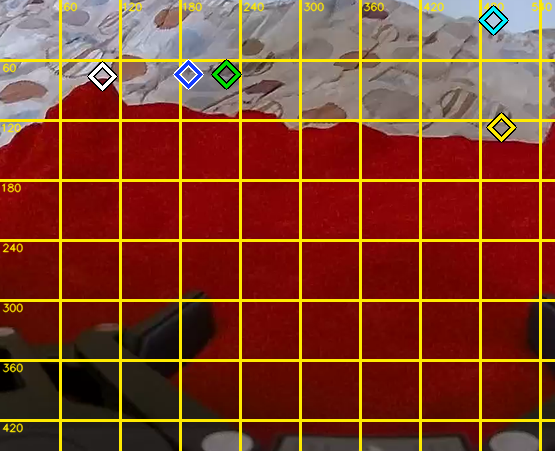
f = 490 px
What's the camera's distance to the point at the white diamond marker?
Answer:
about 0.592 meters
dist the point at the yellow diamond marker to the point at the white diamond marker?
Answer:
about 0.487 meters
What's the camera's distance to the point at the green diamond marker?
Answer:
about 0.578 meters
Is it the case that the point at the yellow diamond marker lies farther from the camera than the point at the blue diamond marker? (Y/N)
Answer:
N
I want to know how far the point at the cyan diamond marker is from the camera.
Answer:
about 1.278 meters
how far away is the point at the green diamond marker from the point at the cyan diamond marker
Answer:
about 1.084 meters
